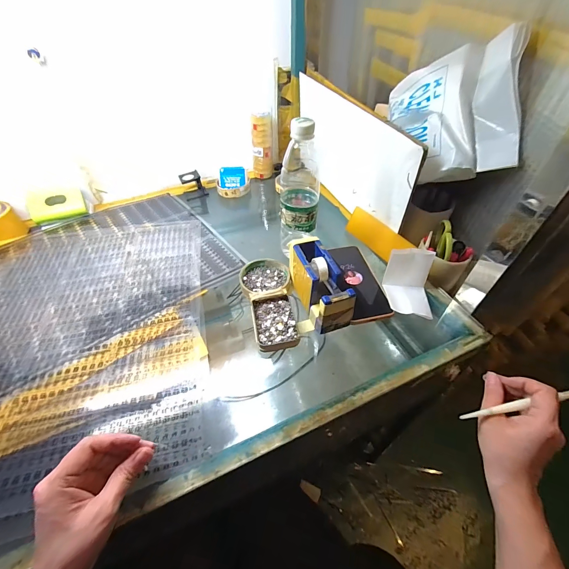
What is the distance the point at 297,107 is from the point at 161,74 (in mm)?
418

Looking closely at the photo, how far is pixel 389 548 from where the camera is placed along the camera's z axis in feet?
2.822

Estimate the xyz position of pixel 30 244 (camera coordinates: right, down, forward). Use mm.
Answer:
(-507, -79, 572)

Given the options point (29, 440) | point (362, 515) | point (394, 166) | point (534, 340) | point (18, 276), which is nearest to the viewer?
point (29, 440)

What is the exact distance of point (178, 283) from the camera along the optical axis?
1.584 ft

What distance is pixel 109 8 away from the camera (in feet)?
2.169

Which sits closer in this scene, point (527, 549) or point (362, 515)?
point (527, 549)

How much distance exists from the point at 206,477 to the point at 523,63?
2.092 ft

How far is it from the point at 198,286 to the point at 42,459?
279 mm

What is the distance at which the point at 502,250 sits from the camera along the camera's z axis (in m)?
0.370

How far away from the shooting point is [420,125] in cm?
45.7

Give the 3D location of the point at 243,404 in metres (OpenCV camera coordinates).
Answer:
(-0.073, 0.214, 0.507)

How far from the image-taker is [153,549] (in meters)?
0.467

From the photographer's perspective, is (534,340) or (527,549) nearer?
(527,549)

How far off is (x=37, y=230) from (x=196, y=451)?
59.5cm

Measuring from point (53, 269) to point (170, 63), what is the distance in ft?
2.173

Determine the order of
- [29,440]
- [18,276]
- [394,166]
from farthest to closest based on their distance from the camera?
[18,276], [394,166], [29,440]

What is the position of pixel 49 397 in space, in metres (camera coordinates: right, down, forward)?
(-0.292, 0.140, 0.355)

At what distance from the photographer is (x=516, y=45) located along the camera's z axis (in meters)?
0.353

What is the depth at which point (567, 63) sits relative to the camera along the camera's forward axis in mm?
333

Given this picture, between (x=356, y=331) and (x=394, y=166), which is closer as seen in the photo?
(x=394, y=166)

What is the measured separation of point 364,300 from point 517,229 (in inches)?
14.00

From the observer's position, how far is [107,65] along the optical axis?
70.7 cm
